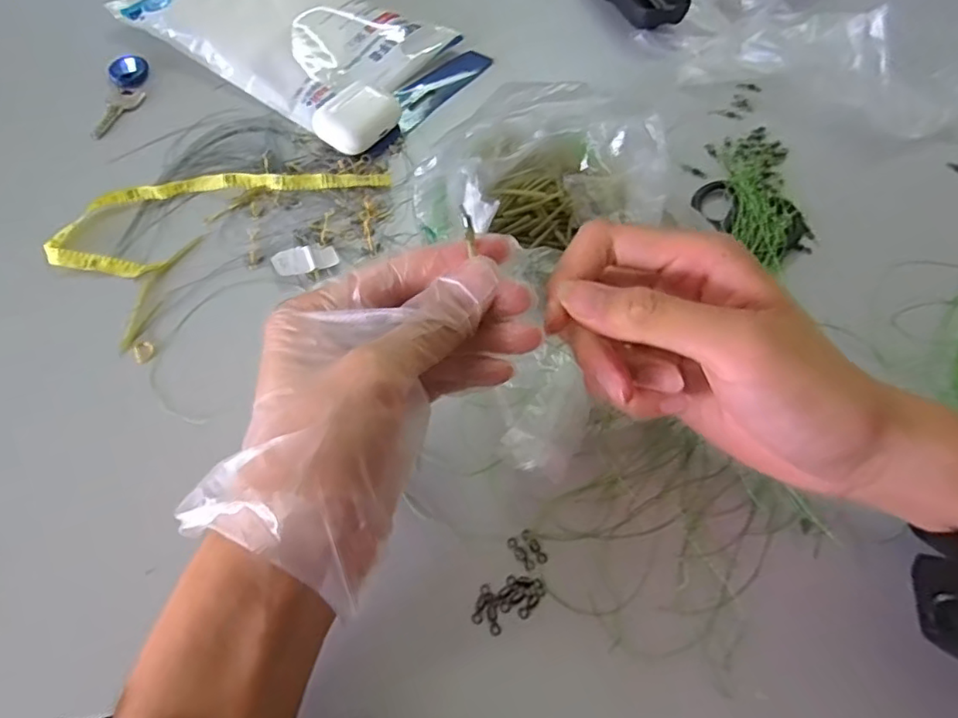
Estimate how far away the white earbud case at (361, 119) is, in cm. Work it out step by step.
Endpoints: (329, 145), (392, 95)
Real span ≈ 5.5 cm
Apparent span = sqrt((392 - 329)^2 + (145 - 95)^2) = 80 px
Focal length ≈ 600 px
Depth = focal length * real span / apparent span = 600 * 5.5 / 80 = 41.2 cm
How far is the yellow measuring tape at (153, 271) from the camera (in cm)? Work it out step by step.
Endpoints: (120, 349), (391, 177)
Real span ≈ 20.2 cm
Apparent span = sqrt((391 - 120)^2 + (349 - 177)^2) = 321 px
Depth = focal length * real span / apparent span = 600 * 20.2 / 321 = 37.8 cm
